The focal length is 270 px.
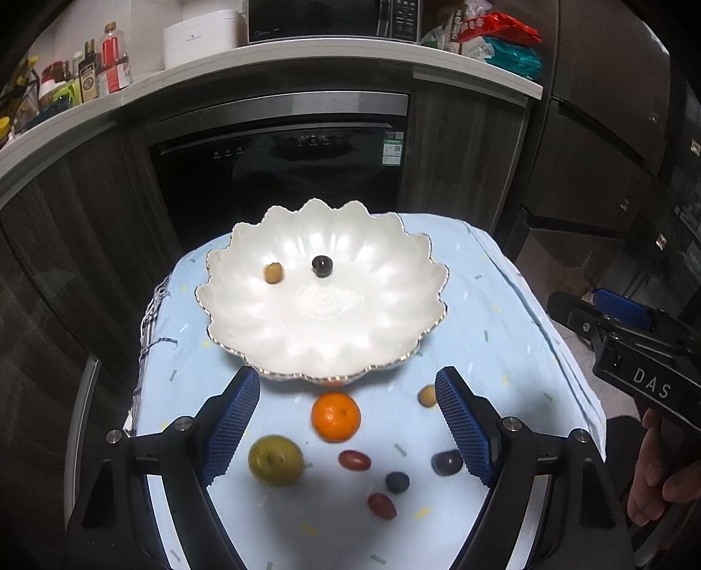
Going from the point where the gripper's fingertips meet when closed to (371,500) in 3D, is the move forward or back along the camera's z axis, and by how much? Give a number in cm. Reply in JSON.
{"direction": "forward", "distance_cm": 4.8}

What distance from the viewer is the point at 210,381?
0.848 feet

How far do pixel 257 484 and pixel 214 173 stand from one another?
0.588 metres

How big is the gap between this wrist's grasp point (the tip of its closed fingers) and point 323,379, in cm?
7.8

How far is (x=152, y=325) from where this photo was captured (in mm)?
303

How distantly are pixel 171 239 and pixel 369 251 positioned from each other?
557 mm

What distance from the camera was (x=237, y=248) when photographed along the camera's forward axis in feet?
1.076

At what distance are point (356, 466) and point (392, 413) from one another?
0.066 meters

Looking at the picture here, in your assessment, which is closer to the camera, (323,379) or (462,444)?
(462,444)

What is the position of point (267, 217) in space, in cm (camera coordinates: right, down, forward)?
(-11.3, -11.7, 36.0)

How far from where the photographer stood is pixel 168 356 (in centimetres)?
27.1

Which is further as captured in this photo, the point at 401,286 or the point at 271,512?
the point at 401,286

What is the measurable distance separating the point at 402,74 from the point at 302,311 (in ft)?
1.624

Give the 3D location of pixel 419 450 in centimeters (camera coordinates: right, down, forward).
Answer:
(6.9, 14.3, 21.8)

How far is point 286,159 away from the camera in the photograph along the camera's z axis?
512mm

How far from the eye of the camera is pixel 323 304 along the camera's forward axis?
1.085ft

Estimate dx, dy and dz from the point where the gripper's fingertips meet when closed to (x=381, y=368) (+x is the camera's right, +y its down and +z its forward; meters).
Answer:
(0.029, 0.023, 0.088)

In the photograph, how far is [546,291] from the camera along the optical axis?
79.4cm

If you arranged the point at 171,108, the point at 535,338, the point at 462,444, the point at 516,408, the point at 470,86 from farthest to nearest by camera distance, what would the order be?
the point at 470,86 > the point at 171,108 > the point at 535,338 > the point at 516,408 > the point at 462,444

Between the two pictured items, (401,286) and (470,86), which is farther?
(470,86)

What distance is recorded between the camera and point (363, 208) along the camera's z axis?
0.377 metres

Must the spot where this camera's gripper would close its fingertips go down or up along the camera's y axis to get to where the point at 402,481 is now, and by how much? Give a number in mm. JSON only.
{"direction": "down", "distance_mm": 122}

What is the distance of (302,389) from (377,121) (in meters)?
0.521

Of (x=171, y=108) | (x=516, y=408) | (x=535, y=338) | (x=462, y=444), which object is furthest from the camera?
(x=171, y=108)

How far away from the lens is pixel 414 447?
0.221 metres

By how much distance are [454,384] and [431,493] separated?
174 millimetres

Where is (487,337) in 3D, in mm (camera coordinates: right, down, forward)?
(176, 48, 301)
